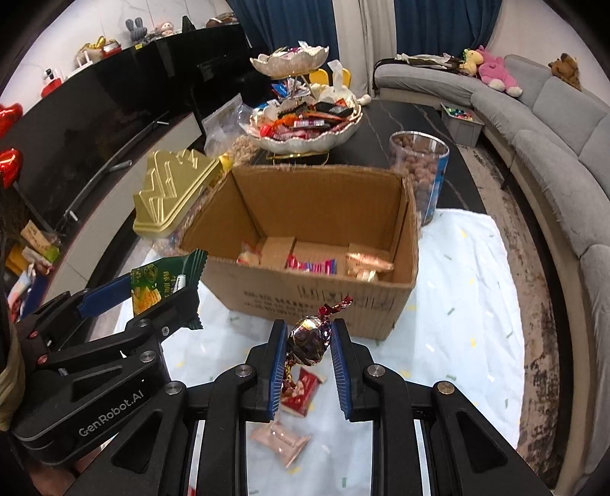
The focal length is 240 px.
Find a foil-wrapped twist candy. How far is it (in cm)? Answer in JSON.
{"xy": [310, 338], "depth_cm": 10.9}
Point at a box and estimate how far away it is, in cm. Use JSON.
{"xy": [316, 214], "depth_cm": 32.7}
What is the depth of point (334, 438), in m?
0.221
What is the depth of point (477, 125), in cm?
105.5
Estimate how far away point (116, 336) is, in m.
0.074
